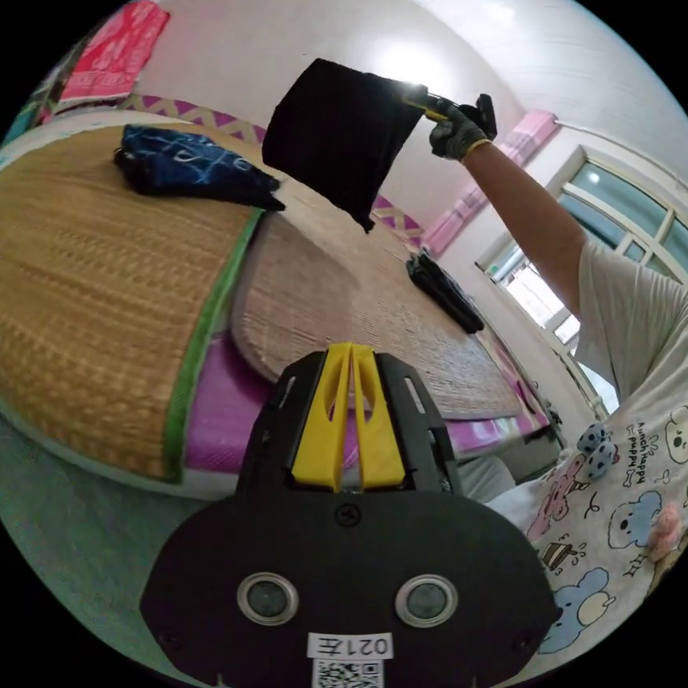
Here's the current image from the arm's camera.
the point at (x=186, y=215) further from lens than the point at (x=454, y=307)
no
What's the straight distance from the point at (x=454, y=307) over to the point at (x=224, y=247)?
822 millimeters
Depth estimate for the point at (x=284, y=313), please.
285 millimeters
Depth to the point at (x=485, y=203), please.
1685 millimeters
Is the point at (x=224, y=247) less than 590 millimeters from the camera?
yes
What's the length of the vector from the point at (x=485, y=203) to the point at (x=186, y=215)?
2473 millimeters
